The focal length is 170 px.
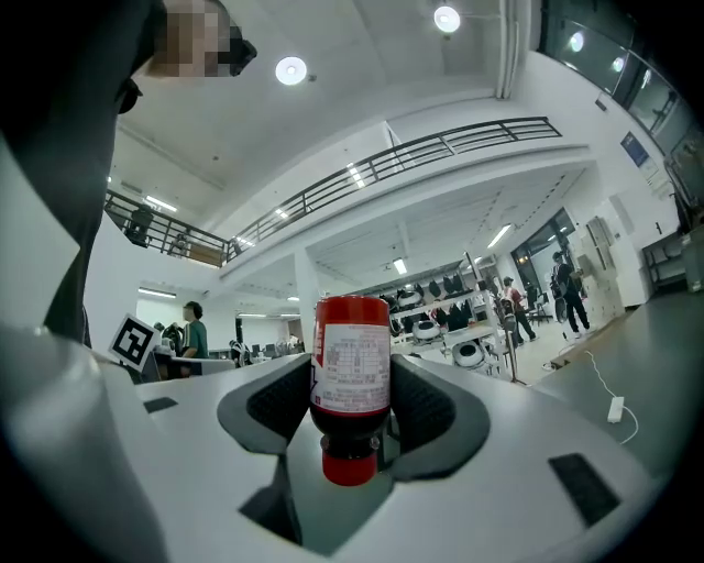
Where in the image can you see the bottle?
[352, 374]

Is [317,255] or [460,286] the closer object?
[460,286]

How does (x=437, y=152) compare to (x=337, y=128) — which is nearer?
(x=437, y=152)

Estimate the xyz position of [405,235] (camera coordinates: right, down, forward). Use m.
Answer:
(0.875, -0.719, 2.773)

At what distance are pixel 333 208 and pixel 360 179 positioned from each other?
778 millimetres

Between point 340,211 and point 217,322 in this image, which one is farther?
point 217,322

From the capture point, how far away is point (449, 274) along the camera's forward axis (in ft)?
7.626

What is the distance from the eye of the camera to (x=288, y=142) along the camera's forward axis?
113.49 inches

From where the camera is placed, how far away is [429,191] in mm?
1813

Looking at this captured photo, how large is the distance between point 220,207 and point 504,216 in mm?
7501

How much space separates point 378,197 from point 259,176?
11.181 feet

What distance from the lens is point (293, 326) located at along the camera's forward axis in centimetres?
626.9

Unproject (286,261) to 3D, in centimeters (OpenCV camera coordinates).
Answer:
(-116.7, -27.9, 273.2)

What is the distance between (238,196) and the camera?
3.857 m

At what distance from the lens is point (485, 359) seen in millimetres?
1493

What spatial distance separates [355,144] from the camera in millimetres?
3400

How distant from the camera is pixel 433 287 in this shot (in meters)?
2.232

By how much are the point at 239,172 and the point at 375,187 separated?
12.065 feet
